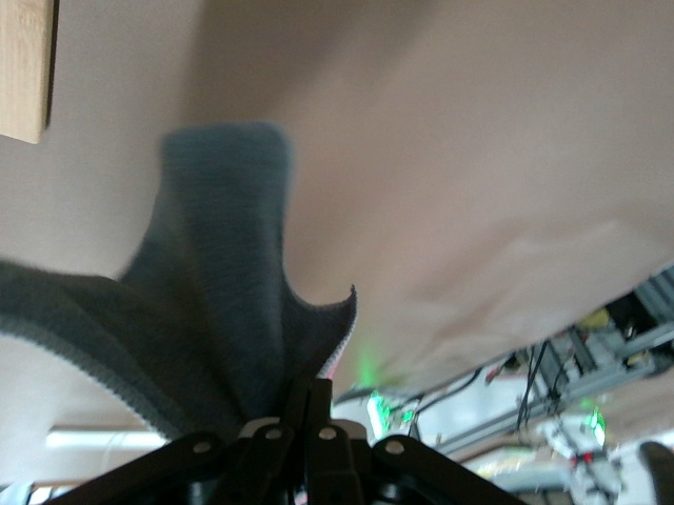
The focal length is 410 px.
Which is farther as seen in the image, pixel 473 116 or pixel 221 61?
pixel 473 116

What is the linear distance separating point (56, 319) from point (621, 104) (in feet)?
1.619

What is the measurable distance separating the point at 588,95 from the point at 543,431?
56.85 inches

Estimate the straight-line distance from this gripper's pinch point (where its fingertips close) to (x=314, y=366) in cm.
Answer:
1.6

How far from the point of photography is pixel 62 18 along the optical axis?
27.9cm

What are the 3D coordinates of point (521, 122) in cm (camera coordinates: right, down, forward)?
(18.1, -13.1, 40.2)

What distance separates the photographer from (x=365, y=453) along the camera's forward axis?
11.3 centimetres

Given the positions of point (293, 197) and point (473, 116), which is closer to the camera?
point (473, 116)

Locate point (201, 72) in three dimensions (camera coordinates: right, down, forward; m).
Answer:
(-0.109, -0.144, 0.320)

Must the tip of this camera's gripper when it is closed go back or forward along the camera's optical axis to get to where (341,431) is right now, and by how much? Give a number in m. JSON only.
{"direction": "back", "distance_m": 0.045}

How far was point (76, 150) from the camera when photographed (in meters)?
0.356

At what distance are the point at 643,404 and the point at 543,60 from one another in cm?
162.0

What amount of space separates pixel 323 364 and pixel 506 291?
55.3 cm

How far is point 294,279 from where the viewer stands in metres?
0.547

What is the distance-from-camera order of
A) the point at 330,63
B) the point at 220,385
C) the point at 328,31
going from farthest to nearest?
1. the point at 330,63
2. the point at 328,31
3. the point at 220,385

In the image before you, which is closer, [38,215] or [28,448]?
[38,215]

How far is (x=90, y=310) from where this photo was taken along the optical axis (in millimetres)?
158

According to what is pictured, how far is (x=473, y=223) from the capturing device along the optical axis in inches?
20.13

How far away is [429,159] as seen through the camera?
1.386 feet

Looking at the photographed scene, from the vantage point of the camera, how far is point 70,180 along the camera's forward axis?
1.240 ft

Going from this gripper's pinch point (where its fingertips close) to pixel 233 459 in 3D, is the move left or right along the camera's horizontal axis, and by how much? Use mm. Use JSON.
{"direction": "left", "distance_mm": 18}

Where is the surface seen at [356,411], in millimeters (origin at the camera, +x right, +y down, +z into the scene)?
(39, 362, 932)

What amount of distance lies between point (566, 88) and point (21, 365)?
80.9 centimetres

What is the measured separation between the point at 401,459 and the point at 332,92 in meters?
0.312

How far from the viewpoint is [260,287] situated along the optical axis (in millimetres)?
191

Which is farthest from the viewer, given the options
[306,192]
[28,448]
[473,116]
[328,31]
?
[28,448]

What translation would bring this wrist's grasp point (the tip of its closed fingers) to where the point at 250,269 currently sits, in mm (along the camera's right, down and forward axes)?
(-32, -52, 33)
